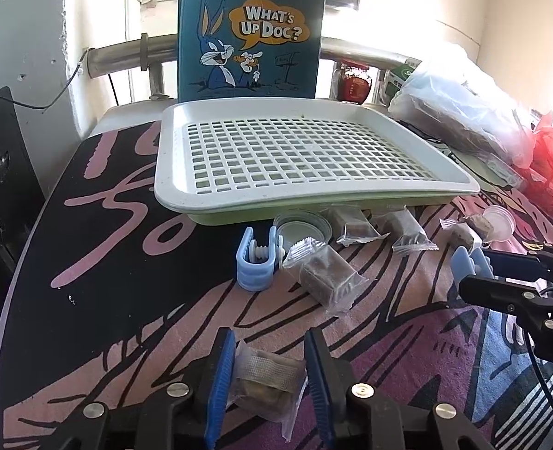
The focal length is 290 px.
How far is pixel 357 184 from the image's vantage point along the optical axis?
19.8 cm

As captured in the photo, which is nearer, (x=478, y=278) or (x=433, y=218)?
(x=478, y=278)

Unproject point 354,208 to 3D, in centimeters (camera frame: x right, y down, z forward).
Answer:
(5.9, -1.4, 21.0)

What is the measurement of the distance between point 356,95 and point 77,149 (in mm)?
554

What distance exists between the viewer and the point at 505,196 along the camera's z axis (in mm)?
332

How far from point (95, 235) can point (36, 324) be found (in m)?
0.083

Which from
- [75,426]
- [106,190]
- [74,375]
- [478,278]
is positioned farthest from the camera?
[106,190]

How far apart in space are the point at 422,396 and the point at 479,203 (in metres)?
0.283

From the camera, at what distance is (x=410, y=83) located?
51.0 centimetres

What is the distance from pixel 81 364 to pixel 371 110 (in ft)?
1.551

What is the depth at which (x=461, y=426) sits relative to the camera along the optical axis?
5.1 cm

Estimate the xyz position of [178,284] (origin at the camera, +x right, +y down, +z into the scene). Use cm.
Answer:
(-5.9, 3.4, 16.1)

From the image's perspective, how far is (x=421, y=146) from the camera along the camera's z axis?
32.8cm

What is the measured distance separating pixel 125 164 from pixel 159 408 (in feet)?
0.912

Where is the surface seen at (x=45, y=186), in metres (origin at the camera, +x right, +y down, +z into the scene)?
(-0.394, -0.083, 0.368)

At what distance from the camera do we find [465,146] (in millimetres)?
438

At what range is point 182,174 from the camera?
0.231 meters

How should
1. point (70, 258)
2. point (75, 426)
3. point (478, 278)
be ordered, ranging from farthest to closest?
point (70, 258) > point (478, 278) > point (75, 426)

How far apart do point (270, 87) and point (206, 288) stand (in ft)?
1.431

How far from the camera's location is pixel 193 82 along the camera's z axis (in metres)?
0.433

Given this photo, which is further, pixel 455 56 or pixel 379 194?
pixel 455 56

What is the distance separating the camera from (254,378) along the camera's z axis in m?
0.101

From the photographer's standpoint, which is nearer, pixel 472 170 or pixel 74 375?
pixel 74 375
